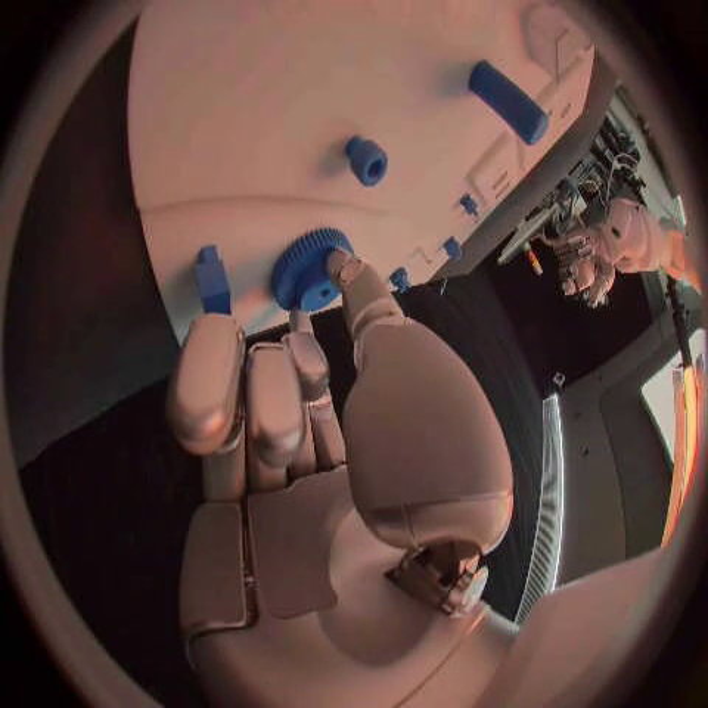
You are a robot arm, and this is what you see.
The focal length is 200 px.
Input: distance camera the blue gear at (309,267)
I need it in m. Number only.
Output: 0.116
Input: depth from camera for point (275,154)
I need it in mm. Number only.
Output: 50
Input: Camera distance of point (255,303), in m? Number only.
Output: 0.127
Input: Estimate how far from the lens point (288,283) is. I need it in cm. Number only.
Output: 11.7
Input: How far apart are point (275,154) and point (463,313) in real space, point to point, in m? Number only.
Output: 1.402
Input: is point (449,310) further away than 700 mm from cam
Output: Yep
